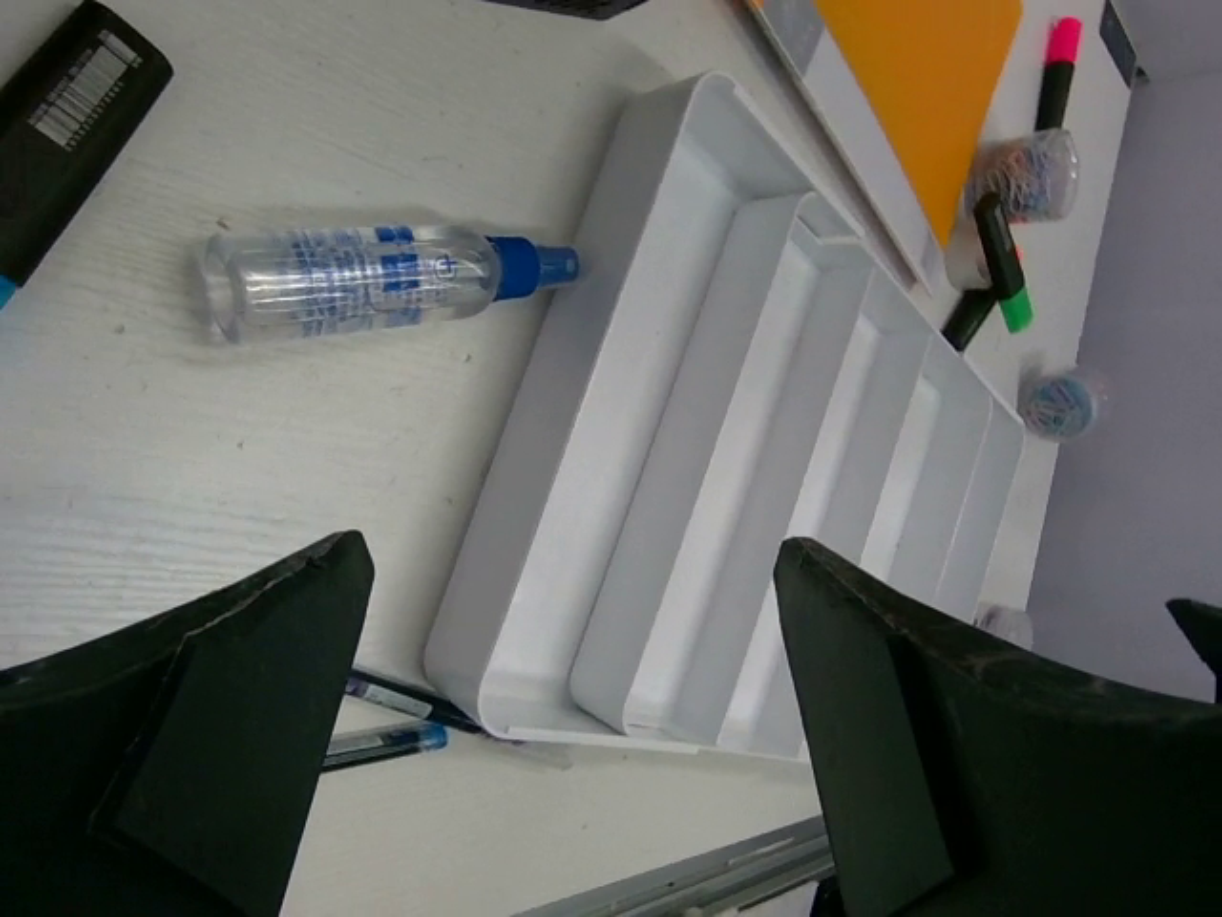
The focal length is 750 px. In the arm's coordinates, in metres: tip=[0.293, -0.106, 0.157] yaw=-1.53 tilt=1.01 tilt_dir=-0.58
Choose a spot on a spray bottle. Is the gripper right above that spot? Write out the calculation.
Spray bottle: pixel (363, 277)
Where the gripper would land: (300, 477)
Error right in the picture ≈ 0.010 m
Error up in the picture ≈ 0.064 m
Picture right, in the arm's axes = (cos(yaw), sin(yaw)) = (cos(-1.53), sin(-1.53)) = (0.041, -0.999)
Picture up, in the arm's axes = (-sin(yaw), cos(yaw)) = (0.999, 0.041)
Move = error right × picture right + error up × picture up = 0.010 × (0.041, -0.999) + 0.064 × (0.999, 0.041) = (0.064, -0.007) m
New position = tip + move = (0.293, -0.106) + (0.064, -0.007) = (0.357, -0.113) m
Length of the move = √(0.064² + (-0.007)²) = 0.064 m
Lined up (within 0.02 m)? 0.064 ≥ 0.02, so no
